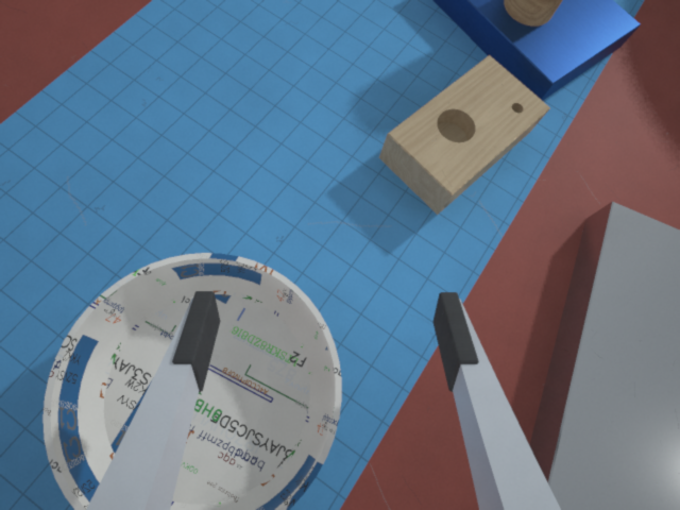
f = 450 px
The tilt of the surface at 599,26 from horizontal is 0 deg.
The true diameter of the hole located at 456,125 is 0.017 metres.
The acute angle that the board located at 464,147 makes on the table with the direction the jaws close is 43 deg.
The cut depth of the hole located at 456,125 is 0.010 metres.
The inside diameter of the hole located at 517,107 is 0.006 metres.
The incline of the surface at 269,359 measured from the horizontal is 0 deg.
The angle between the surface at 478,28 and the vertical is 0 deg.
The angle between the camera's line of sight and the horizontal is 70 deg.
